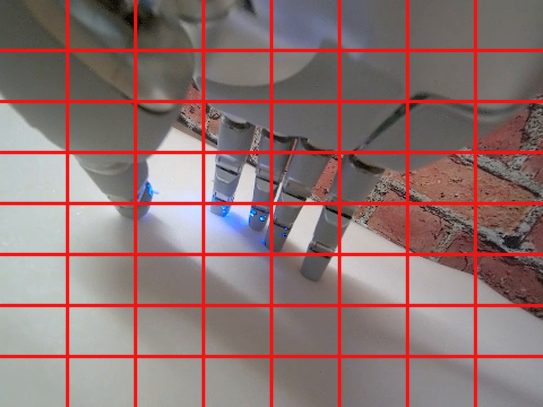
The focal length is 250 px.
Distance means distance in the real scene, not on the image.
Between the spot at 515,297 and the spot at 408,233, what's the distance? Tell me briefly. About 13.4 centimetres, straight-line.
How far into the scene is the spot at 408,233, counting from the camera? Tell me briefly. 34.5 centimetres, roughly.
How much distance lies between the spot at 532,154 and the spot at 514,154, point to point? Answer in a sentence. It's about 1.5 centimetres.
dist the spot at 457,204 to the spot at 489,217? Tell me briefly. Looks like 3.6 centimetres.
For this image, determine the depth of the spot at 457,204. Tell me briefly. Close to 32.5 centimetres.
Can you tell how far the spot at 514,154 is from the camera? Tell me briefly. 29.9 centimetres from the camera.
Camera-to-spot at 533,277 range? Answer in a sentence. The spot at 533,277 sits about 31.7 centimetres away.
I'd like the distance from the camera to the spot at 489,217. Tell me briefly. Somewhere near 31.9 centimetres.
